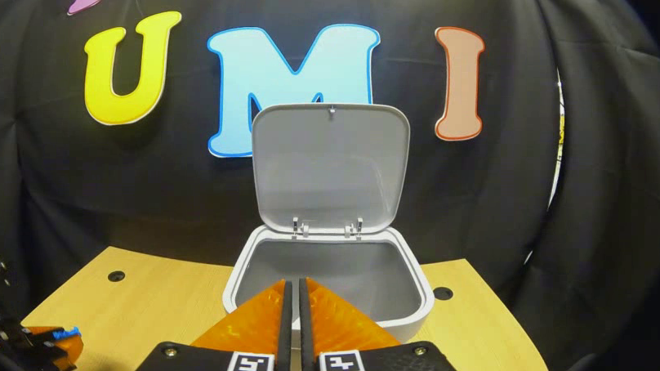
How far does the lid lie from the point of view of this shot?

30.4 centimetres.

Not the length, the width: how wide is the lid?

19.1 centimetres.

